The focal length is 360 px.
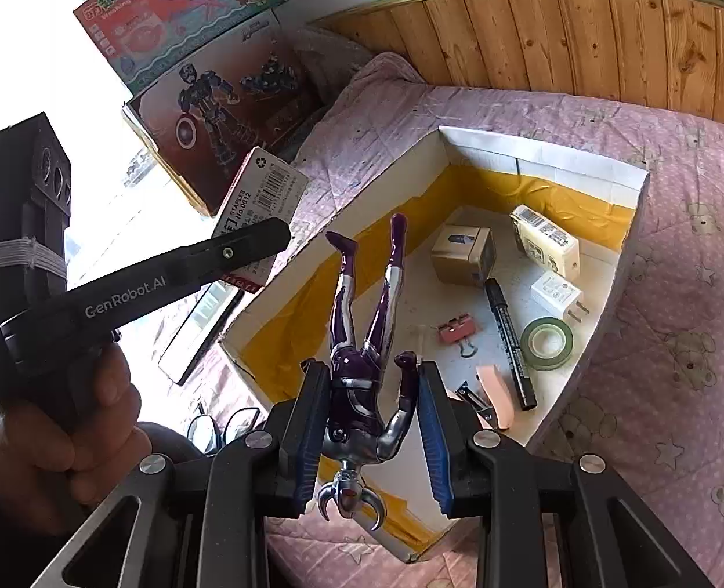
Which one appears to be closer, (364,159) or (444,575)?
(444,575)

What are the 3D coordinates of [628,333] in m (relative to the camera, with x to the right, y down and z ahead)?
(0.233, 0.038, 0.248)

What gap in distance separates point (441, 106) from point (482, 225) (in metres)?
0.365

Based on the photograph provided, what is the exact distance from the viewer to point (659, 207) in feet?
0.970

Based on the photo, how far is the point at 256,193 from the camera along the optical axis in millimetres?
179

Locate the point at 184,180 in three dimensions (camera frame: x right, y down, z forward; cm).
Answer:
(-37.4, -23.5, 65.4)

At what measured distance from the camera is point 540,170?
0.923 ft

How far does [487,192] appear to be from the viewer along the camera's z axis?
0.357 meters

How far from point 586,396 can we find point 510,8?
608 mm

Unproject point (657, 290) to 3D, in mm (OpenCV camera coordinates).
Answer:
(279, 0, 253)

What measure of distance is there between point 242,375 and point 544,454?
0.234 m

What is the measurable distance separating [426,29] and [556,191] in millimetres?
531

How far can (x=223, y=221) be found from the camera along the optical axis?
0.560 feet

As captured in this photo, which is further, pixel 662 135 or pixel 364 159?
pixel 364 159

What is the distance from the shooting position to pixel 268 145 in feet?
2.585

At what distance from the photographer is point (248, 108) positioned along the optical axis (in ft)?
2.367

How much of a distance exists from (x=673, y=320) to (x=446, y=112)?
533 millimetres

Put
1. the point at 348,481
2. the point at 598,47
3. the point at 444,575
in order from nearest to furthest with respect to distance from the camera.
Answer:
the point at 348,481, the point at 444,575, the point at 598,47

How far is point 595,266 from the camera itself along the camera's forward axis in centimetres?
29.1

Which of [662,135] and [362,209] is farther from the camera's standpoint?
[662,135]

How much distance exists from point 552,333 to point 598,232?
108 millimetres

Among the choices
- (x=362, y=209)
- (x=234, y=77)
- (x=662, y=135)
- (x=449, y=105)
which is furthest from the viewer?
(x=234, y=77)

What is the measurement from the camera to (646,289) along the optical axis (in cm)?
26.0
